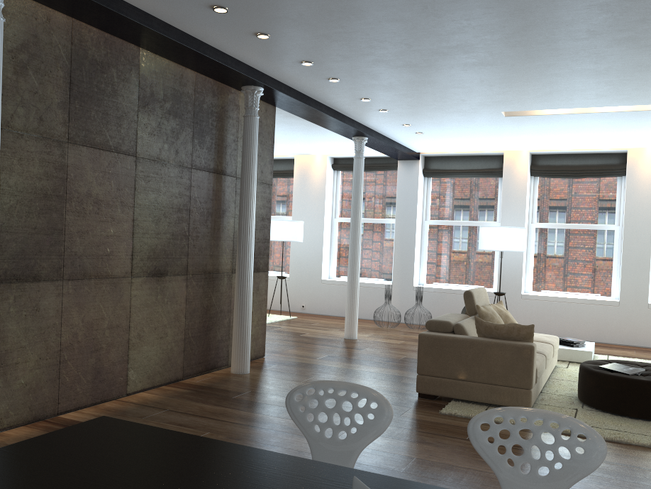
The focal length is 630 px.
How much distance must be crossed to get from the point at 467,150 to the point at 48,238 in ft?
24.7

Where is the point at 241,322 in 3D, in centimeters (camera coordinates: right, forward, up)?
(-85, 632, -79)

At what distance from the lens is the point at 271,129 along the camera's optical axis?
7.23 metres

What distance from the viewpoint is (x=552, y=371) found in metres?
7.17

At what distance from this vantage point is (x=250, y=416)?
480 cm

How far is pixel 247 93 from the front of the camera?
6351 mm

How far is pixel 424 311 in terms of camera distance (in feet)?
36.1

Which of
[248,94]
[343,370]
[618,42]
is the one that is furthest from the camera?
[343,370]

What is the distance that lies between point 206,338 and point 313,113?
300 cm

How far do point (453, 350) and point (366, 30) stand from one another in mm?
2778

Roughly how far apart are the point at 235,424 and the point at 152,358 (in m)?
1.31

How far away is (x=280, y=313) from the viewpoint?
1183cm

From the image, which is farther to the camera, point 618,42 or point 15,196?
point 618,42

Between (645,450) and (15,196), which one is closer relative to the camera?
(15,196)

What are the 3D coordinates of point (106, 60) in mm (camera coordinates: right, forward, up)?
(-1700, 4887, 1426)

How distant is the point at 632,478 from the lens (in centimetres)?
387

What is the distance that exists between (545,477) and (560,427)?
0.17m

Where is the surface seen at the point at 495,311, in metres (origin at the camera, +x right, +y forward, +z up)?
(1.74, 6.44, -0.69)

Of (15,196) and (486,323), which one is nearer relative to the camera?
(15,196)

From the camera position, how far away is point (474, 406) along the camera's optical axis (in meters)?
5.39

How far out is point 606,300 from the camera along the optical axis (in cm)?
980

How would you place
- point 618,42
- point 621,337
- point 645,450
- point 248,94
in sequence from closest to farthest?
point 645,450 → point 618,42 → point 248,94 → point 621,337

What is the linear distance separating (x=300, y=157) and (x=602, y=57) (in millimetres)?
7378
